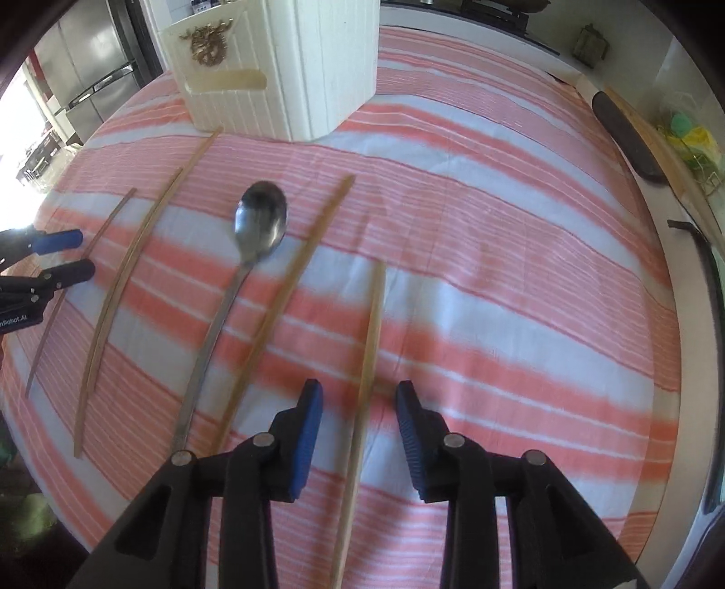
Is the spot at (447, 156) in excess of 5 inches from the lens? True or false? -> true
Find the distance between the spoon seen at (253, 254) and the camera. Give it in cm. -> Depth: 14.4 centimeters.
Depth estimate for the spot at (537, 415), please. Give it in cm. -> It's 11.8 centimeters away.
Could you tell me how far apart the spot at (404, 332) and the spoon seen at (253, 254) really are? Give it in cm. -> Approximately 9.1 centimeters.
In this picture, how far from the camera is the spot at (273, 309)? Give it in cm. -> Its depth is about 13.8 centimeters.
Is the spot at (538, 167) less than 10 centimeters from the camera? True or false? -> false
